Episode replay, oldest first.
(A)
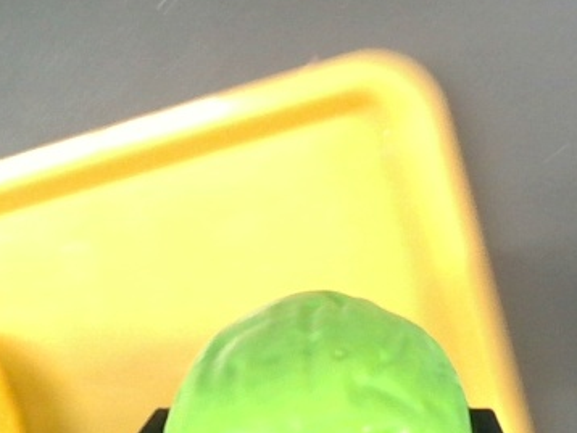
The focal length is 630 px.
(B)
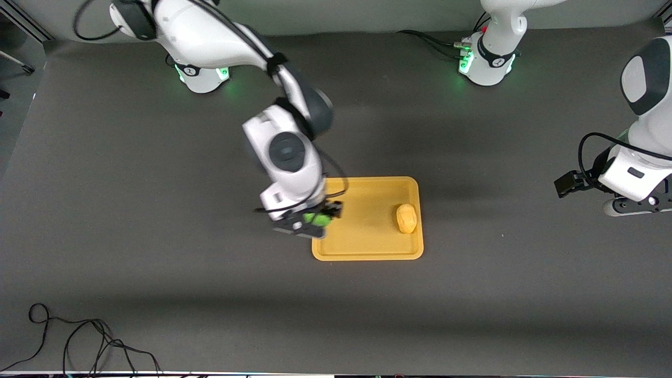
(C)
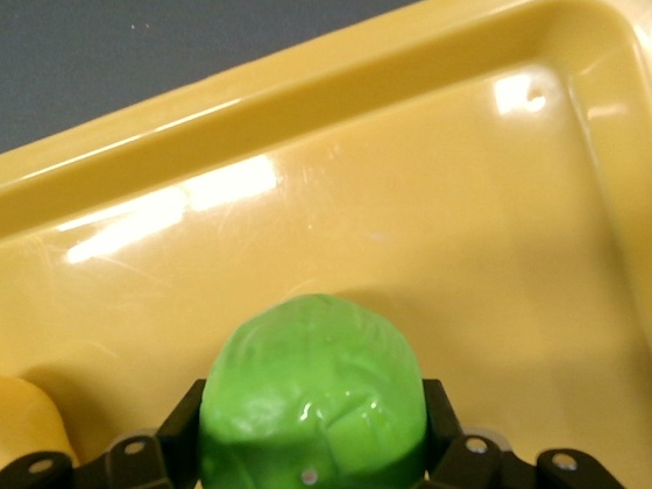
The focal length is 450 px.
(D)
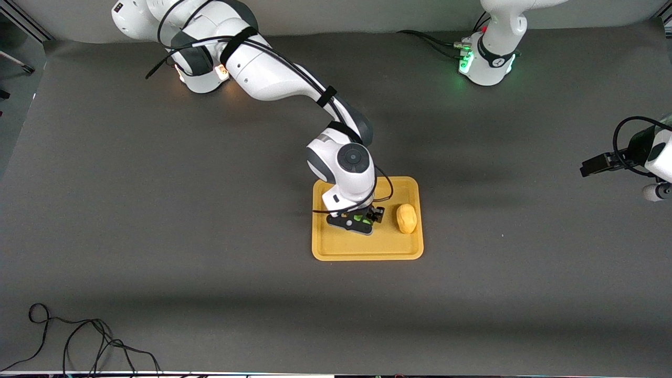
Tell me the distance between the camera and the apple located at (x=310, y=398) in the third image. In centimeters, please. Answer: 11cm
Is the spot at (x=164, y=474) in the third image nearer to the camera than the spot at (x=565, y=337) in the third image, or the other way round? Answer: the spot at (x=164, y=474) in the third image
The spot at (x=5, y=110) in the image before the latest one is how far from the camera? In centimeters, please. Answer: 20cm
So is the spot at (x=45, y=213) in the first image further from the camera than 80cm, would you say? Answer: no
